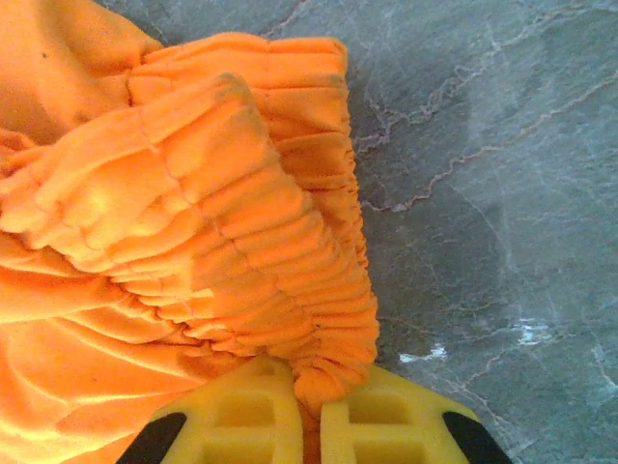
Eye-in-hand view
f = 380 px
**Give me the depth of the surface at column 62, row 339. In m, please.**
Approximately 0.083 metres.

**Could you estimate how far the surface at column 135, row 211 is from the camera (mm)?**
Around 62 millimetres.

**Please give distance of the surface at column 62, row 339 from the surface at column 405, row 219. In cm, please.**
Around 8.2 centimetres.

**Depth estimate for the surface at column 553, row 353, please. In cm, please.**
The camera is 9.1 centimetres from the surface at column 553, row 353.

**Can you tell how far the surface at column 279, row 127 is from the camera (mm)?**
Estimated at 73 millimetres.

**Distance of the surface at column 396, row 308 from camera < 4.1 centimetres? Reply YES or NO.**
NO

